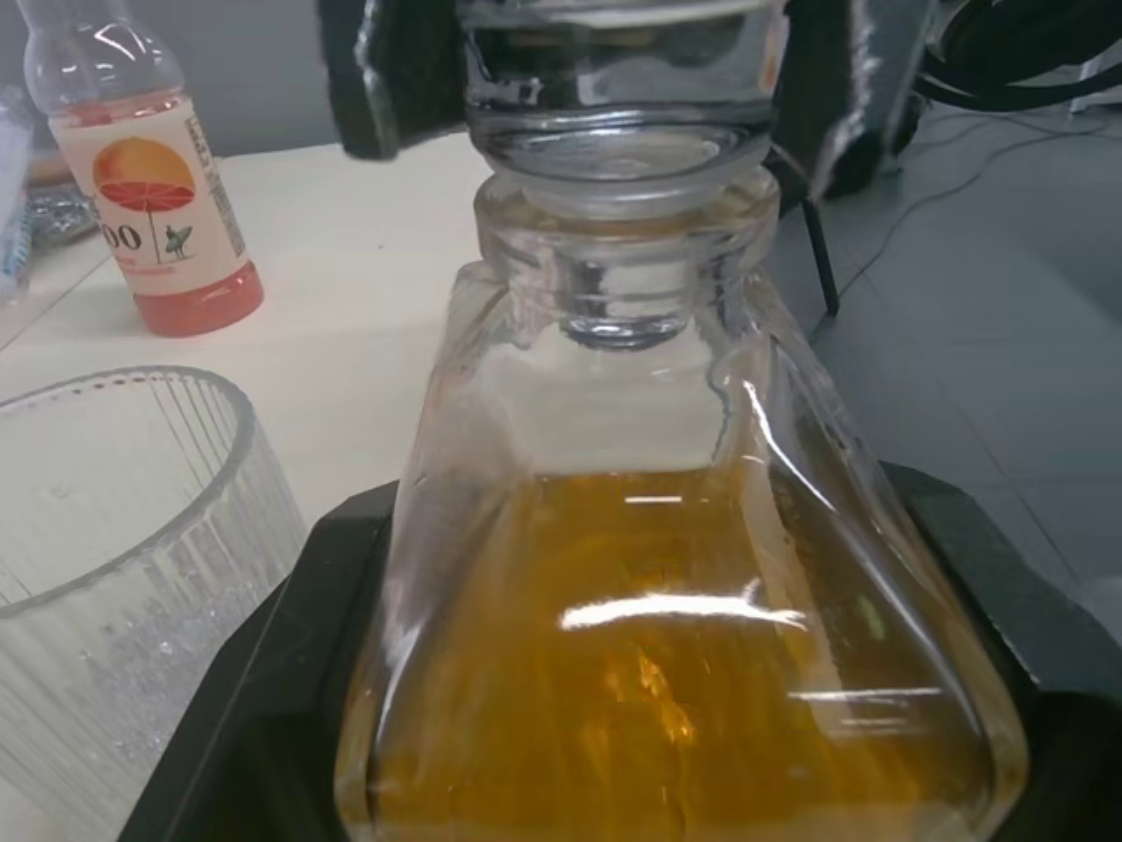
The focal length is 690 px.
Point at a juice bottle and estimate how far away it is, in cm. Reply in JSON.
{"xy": [102, 78], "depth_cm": 30.2}
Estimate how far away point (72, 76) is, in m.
0.30
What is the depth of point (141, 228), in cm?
32.8
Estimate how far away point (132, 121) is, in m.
0.31
